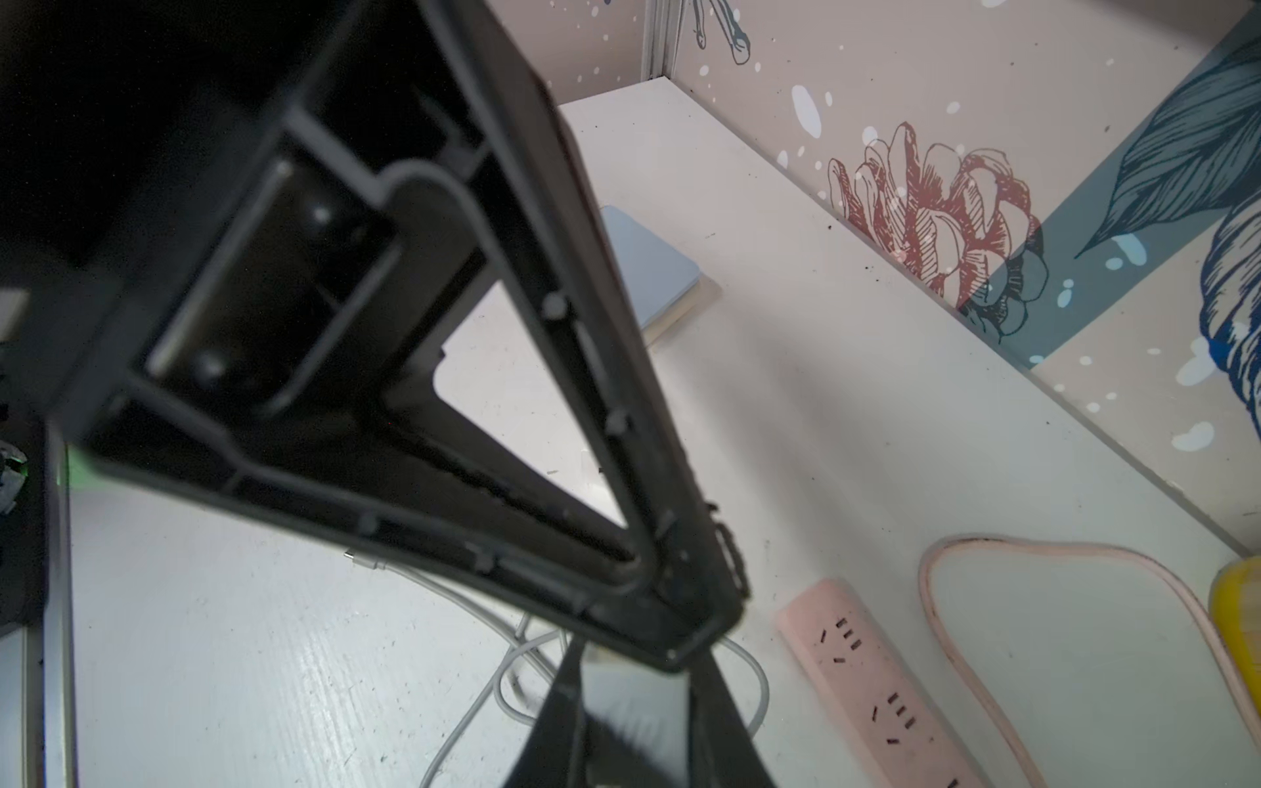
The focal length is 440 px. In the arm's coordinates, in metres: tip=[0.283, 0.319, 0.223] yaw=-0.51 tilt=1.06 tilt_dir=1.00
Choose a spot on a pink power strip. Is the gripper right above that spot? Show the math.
Pink power strip: at (913, 756)
Where the gripper would land: (636, 641)
Error right in the picture ≈ 0.169 m
Error up in the picture ≈ -0.030 m
Picture right, in the arm's axes = (cos(yaw), sin(yaw)) = (cos(-0.51), sin(-0.51)) = (0.873, -0.488)
Picture up, in the arm's axes = (-sin(yaw), cos(yaw)) = (0.488, 0.873)
Move = error right · picture right + error up · picture up = 0.169 · (0.873, -0.488) + (-0.030) · (0.488, 0.873) = (0.133, -0.109) m
Target = tip + move = (0.283, 0.319) + (0.133, -0.109) = (0.416, 0.210) m
Distance to move = √(0.133² + (-0.109)²) = 0.172 m
Lined up (within 0.02 m)? 0.172 ≥ 0.02, so no
